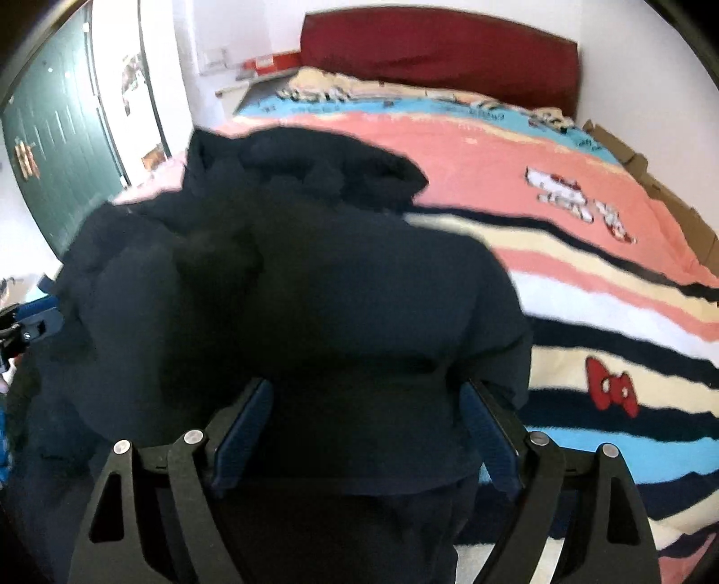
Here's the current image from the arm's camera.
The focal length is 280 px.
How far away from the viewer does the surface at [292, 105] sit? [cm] approximately 87.1 centimeters
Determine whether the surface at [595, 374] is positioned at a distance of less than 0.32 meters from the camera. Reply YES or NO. YES
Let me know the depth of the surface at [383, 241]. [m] approximately 0.150 meters
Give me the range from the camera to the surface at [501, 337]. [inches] approximately 5.5 inches
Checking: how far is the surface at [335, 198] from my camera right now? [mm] approximately 292 millimeters
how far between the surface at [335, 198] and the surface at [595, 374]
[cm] approximately 31.8 centimeters
